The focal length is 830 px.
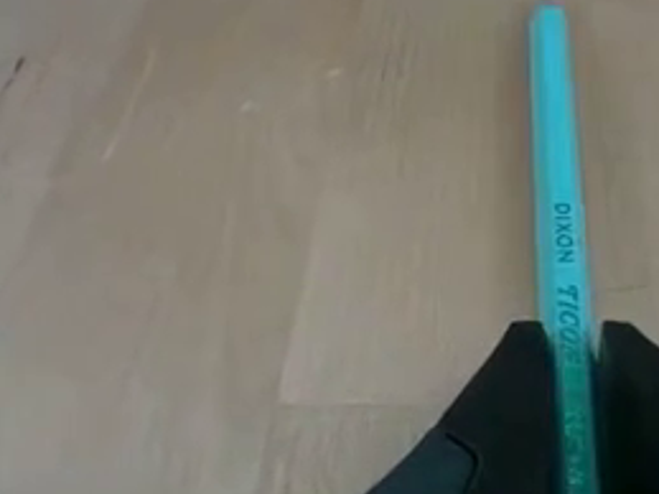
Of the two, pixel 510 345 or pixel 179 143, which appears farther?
pixel 179 143

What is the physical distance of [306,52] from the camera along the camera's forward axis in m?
0.157

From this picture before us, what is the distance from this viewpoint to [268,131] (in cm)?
14.5

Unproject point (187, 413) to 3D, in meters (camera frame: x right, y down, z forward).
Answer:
(-0.018, 0.022, 0.112)

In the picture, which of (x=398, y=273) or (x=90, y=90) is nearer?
(x=398, y=273)

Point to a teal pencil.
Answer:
(558, 240)

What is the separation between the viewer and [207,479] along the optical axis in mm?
106

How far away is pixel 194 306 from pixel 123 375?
0.014m

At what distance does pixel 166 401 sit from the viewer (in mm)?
113

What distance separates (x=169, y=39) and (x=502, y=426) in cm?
11.7

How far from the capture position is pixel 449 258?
0.399 feet

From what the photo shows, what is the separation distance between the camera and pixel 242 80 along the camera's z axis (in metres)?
0.154

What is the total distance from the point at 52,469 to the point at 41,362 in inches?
0.65

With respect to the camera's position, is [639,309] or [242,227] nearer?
[639,309]

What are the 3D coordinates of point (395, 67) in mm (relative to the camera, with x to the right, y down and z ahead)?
(12, -33, 150)

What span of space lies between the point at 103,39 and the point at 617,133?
100 millimetres

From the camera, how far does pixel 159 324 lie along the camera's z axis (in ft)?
0.400

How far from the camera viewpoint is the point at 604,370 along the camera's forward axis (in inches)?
3.37
